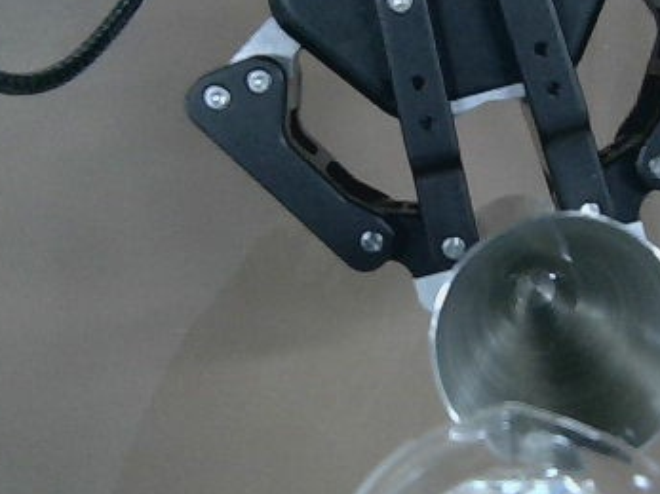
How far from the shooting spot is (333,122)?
1.241ft

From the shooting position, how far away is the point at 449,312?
6.10 inches

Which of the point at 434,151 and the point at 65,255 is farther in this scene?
the point at 65,255

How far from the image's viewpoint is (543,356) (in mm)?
183

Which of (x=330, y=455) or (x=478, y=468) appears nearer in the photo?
(x=478, y=468)

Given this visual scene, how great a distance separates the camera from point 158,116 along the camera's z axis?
396mm

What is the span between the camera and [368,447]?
33.9cm

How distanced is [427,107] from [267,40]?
1.51 inches

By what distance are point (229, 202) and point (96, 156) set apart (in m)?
0.065

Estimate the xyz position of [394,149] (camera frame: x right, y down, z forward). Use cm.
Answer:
(2.7, -4.1, 37.0)

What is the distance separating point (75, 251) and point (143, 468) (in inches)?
3.76

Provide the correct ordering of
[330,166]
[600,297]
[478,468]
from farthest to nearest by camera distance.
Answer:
[330,166], [600,297], [478,468]

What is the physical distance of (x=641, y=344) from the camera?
0.524ft

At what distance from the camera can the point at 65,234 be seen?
1.274 ft

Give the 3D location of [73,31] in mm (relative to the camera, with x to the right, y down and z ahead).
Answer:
(-118, -100, 417)

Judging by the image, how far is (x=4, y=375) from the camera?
1.234 feet

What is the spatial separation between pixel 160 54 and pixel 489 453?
0.312 meters

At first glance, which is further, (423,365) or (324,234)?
(423,365)

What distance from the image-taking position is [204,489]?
347 millimetres

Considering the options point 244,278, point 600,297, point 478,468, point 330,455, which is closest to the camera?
point 478,468

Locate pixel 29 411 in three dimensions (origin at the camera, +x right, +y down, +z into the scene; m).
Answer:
(-0.118, 0.065, 0.370)

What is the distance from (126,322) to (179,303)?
0.023m

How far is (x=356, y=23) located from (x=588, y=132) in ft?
0.174
